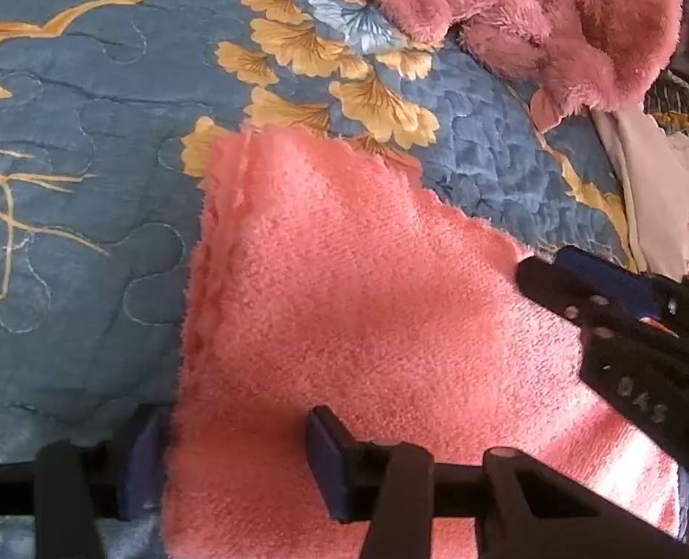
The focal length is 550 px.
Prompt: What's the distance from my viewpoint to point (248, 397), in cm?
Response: 16.2

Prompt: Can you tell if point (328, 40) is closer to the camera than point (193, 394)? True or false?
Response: false

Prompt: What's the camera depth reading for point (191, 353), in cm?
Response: 16.8

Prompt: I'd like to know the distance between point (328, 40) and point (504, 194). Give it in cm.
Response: 13.0

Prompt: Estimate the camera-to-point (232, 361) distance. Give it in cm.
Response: 16.4

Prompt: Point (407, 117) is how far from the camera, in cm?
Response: 28.5

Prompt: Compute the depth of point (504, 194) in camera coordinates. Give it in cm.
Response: 30.4

